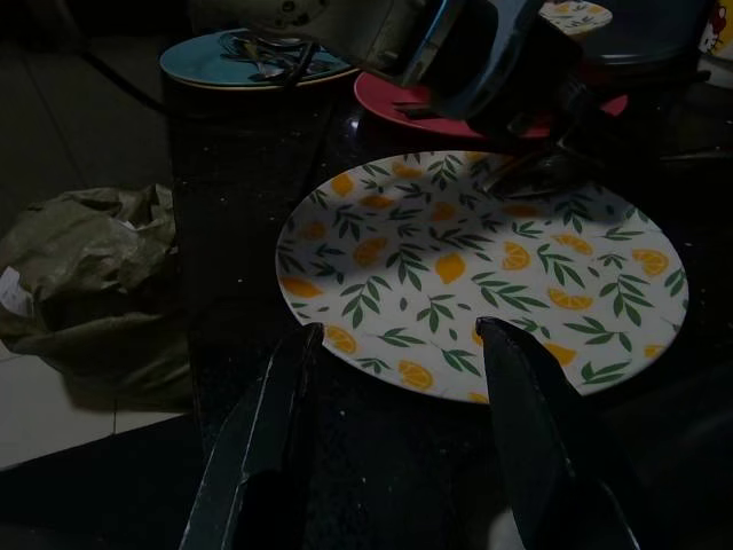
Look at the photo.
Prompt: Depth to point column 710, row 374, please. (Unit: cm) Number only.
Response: 18.8

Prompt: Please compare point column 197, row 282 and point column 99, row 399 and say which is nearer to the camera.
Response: point column 197, row 282

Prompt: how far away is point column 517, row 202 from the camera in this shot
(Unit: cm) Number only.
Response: 27.3

